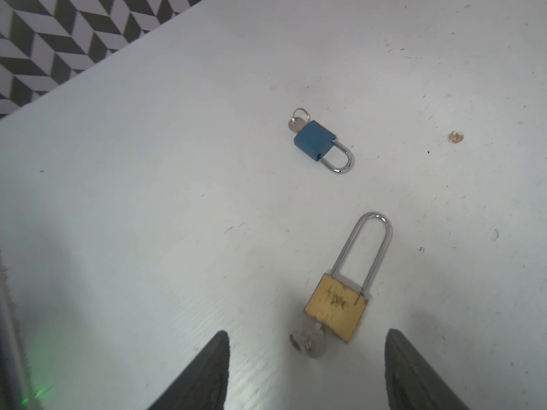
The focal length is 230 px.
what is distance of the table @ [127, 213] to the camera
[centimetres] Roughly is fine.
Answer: The table @ [127, 213] lies at roughly 20 cm from the camera.
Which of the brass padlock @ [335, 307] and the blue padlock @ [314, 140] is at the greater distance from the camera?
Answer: For the brass padlock @ [335, 307] versus the blue padlock @ [314, 140], the deeper object is the blue padlock.
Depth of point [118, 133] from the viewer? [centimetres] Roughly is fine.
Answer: Point [118, 133] appears at a camera distance of 25 cm.
